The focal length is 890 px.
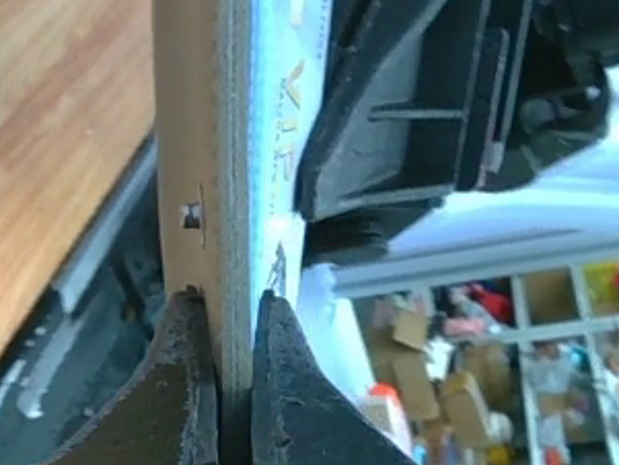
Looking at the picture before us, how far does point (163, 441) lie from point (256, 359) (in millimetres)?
27

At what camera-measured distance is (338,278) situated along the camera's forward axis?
0.910 meters

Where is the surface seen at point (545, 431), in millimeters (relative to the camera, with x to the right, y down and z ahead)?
(1289, 1090, 5028)

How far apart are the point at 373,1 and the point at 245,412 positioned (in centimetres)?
16.3

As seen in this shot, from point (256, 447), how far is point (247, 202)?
2.7cm

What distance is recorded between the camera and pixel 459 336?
17.368ft

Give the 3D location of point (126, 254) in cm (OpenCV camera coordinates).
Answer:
(-9.8, 1.1, 46.6)

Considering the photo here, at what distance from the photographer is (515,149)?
383 mm

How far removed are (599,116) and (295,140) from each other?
22.0 centimetres

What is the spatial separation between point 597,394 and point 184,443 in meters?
5.326

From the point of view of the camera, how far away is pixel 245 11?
95 mm

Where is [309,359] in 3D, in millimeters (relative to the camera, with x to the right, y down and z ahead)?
(0, 16, 114)

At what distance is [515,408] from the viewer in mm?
5150

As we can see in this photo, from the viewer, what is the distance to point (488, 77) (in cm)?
26.5

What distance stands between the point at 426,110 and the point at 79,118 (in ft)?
0.792

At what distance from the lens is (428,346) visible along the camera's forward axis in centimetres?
481.9

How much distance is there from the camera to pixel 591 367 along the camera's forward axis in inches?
204.67

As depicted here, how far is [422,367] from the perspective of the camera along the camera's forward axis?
4605 millimetres
